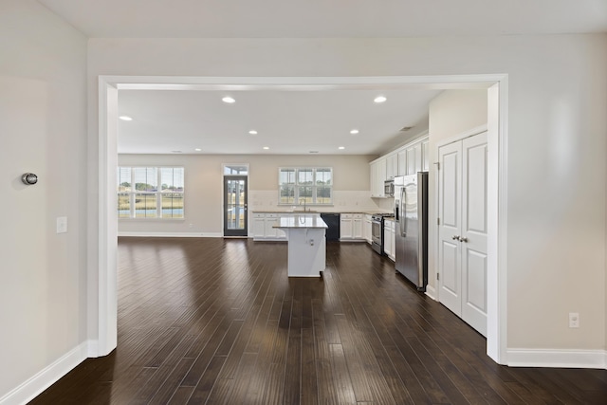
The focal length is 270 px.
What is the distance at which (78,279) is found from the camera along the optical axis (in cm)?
225

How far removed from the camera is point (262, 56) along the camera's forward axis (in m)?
2.34

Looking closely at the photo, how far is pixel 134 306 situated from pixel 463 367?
3578 millimetres

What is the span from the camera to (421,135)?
5395 millimetres

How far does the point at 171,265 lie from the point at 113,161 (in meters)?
3.55

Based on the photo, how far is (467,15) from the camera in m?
2.02

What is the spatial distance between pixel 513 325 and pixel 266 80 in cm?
292

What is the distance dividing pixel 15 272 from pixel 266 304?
232 cm

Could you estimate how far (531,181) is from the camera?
2262 millimetres

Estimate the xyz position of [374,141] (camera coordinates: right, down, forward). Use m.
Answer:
(1.76, -1.51, 6.79)

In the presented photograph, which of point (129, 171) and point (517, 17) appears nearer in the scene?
point (517, 17)

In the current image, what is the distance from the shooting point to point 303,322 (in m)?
2.93

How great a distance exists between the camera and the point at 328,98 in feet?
12.5

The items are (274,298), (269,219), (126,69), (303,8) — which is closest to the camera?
(303,8)

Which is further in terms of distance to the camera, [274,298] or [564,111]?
[274,298]

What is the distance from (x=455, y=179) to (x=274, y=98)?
2573 mm

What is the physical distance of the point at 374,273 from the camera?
4.89m

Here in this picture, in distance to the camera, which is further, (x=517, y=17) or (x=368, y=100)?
(x=368, y=100)

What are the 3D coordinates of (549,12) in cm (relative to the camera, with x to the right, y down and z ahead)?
(180, -139, 199)

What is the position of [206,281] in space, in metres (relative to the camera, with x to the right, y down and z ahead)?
(-1.57, 1.27, 4.39)

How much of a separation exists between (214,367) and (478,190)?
296 centimetres

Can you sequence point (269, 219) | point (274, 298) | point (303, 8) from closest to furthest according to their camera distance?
point (303, 8) < point (274, 298) < point (269, 219)

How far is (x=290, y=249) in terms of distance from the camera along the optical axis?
471 centimetres
